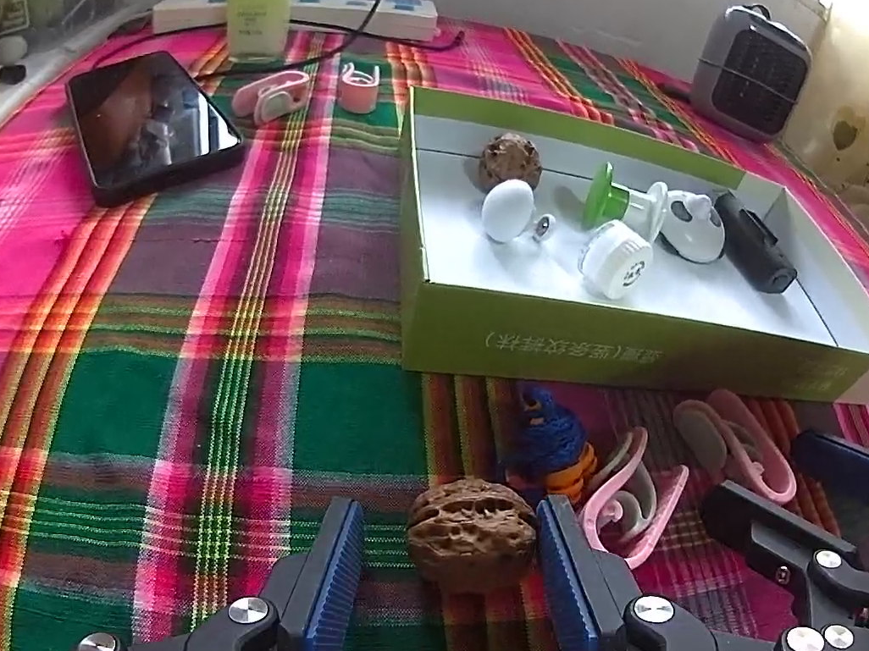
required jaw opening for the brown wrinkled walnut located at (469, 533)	3 cm
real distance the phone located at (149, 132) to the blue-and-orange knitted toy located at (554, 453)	23 cm
